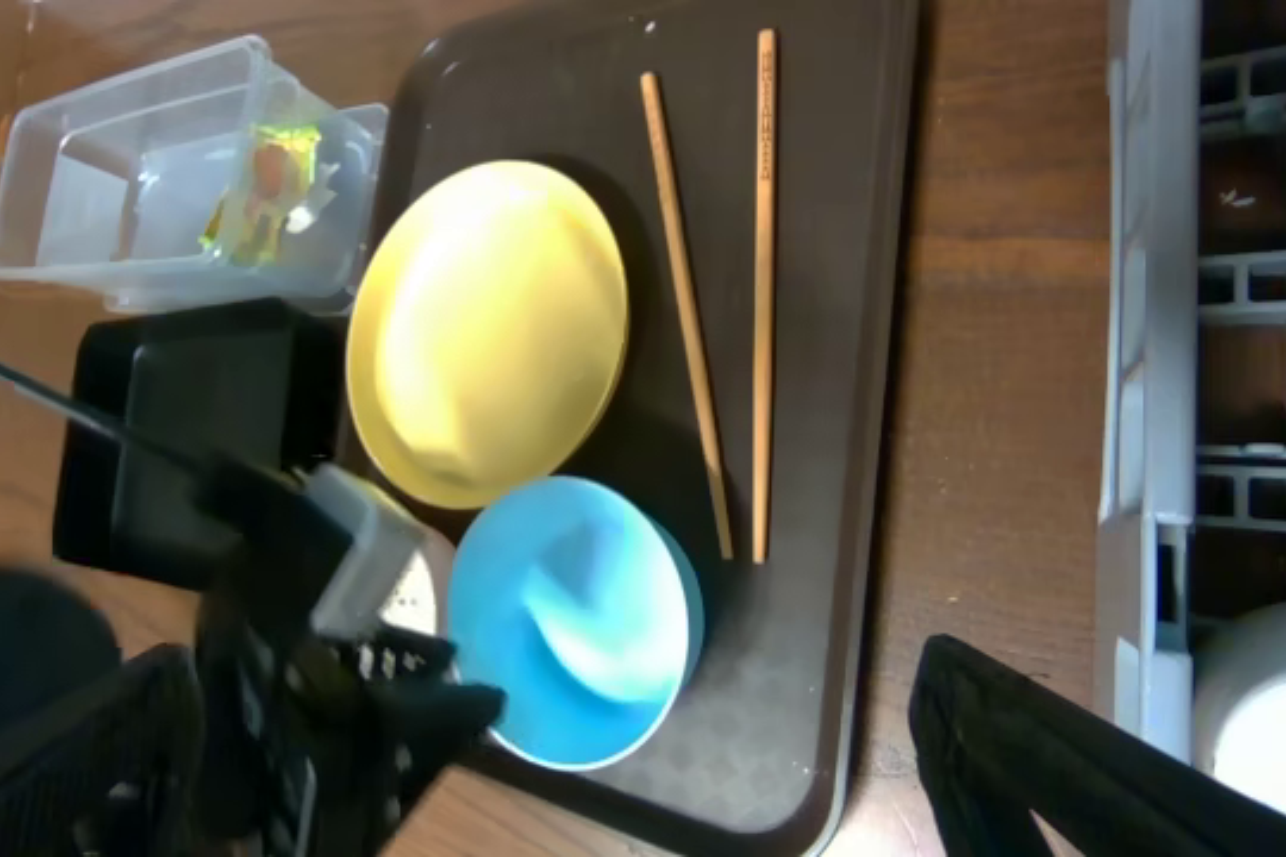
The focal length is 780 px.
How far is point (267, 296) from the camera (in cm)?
47.2
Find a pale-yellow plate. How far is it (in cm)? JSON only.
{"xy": [489, 332], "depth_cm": 41.7}
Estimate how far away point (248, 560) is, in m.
0.244
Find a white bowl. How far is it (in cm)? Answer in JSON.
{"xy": [1249, 691], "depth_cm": 16.9}
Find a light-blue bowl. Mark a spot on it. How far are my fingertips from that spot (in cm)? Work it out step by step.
Where the fingertips would meet: pixel (539, 709), depth ≈ 9.5 cm
Light-blue bowl: pixel (572, 622), depth ≈ 35.4 cm
Forward = object depth - fingertip depth = 35.4 - 9.5 = 25.9 cm
Right of the fingertips ≈ 1.5 cm
Down from the fingertips ≈ 5.6 cm
Total distance = √(forward² + right² + down²) = √(25.9² + 1.5² + 5.6²) = 26.5 cm
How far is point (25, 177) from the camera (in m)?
0.580
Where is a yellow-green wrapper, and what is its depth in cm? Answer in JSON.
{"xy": [263, 194], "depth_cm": 42.6}
